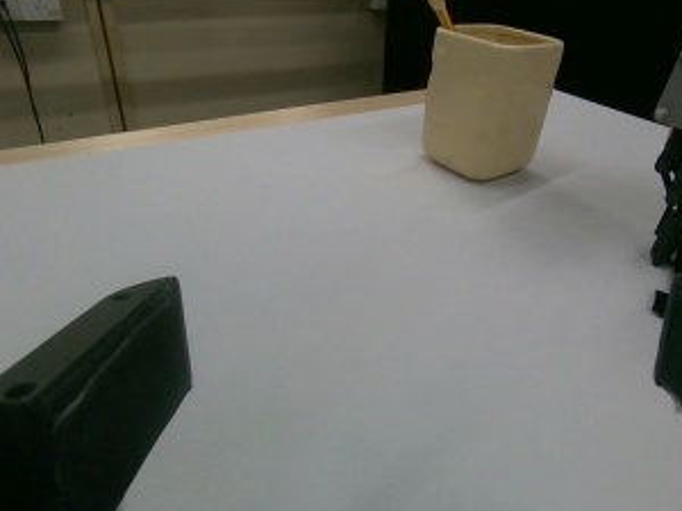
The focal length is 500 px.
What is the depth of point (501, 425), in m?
0.21
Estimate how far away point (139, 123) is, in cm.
146.1
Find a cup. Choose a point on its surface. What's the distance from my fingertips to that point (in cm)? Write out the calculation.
Where the fingertips would meet: at (415, 294), depth ≈ 11.4 cm
Cup: at (494, 62), depth ≈ 35.9 cm
Ahead = object depth − fingertip depth = 35.9 − 11.4 = 24.5 cm
Right of the fingertips ≈ 7.9 cm
Down from the fingertips ≈ -15.3 cm
Distance = √(ahead² + right² + down²) = √(24.5² + 7.9² + (-15.3)²) = 29.9 cm
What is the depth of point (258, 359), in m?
0.23
